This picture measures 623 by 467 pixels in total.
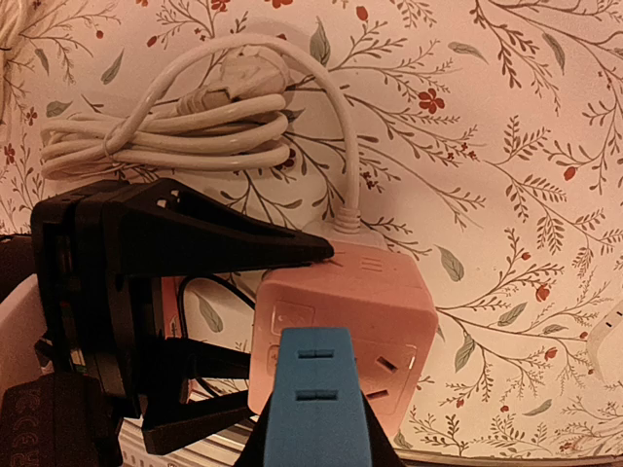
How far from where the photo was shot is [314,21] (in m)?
0.160

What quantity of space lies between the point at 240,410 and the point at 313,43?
0.611ft

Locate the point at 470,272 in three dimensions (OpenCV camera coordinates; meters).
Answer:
(0.095, 0.025, 0.185)

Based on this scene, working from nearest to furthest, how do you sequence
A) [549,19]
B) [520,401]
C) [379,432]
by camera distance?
[379,432] < [549,19] < [520,401]

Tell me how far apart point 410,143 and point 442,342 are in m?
0.127

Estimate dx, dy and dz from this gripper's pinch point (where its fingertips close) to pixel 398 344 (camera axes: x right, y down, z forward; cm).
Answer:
(2.6, -1.6, 0.7)

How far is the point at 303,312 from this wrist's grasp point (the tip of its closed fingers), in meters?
0.029

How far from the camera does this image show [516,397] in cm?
20.4

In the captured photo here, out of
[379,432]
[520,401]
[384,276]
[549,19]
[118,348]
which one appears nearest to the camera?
[379,432]

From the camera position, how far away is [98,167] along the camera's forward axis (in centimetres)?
17.9

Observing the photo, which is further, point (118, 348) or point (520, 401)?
point (520, 401)

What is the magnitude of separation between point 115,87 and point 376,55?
0.165m

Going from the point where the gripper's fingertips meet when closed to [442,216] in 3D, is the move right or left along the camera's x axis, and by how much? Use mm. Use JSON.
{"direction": "right", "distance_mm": 72}

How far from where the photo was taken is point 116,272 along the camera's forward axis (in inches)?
3.40

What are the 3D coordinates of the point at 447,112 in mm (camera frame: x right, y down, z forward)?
(74, -66, 165)

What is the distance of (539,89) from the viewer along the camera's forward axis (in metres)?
0.154

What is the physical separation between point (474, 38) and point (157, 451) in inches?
10.25

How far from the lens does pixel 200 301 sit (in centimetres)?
20.7

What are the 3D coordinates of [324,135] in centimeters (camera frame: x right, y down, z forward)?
(0.6, -5.2, 17.5)

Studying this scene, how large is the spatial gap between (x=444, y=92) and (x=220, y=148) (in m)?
0.123

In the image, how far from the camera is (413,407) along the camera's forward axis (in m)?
0.212

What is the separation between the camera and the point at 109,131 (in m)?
0.160

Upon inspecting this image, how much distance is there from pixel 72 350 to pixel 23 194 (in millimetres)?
211

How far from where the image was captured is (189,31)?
166 millimetres

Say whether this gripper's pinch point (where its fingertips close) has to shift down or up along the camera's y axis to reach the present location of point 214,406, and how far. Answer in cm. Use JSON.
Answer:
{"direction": "down", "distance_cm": 2.2}

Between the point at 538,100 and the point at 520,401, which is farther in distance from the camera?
the point at 520,401

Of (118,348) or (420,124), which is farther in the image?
(420,124)
